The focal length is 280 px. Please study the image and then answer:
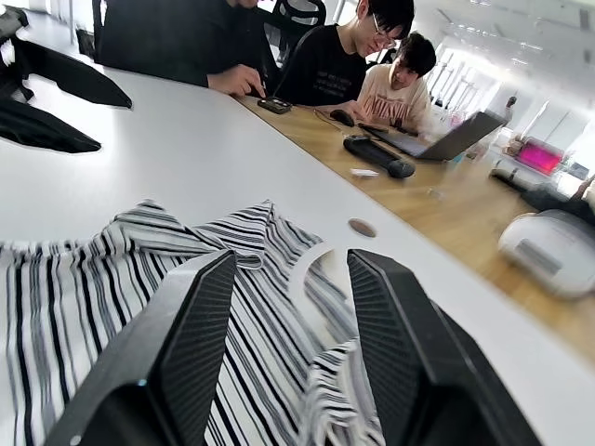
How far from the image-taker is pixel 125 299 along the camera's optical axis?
0.703 feet

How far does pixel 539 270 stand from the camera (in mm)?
516

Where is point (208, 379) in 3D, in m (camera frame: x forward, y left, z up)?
(0.073, 0.023, -0.036)

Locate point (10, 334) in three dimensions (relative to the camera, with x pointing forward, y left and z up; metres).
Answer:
(0.171, 0.177, -0.059)

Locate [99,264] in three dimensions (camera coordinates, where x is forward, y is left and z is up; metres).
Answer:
(0.230, 0.160, -0.021)

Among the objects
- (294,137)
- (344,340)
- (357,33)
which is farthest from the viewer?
(357,33)

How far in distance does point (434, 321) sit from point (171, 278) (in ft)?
0.211

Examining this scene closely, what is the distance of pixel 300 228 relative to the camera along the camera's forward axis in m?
0.381

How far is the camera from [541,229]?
0.519m

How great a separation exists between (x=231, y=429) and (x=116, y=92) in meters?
0.276

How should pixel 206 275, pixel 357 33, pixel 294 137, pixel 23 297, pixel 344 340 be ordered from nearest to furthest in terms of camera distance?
pixel 206 275
pixel 23 297
pixel 344 340
pixel 294 137
pixel 357 33

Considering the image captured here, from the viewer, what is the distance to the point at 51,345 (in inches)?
6.88

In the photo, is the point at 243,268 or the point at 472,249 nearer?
the point at 243,268

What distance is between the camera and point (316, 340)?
244 mm

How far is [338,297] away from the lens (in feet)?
0.975

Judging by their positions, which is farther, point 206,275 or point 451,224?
point 451,224

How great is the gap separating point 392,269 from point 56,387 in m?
0.197

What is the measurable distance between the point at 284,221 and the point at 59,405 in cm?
28.0

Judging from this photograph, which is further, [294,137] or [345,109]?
[345,109]

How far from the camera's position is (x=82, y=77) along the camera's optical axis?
0.231m

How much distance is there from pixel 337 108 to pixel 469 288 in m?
0.904

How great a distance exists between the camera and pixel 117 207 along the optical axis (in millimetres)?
295

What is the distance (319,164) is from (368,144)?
27.0 centimetres
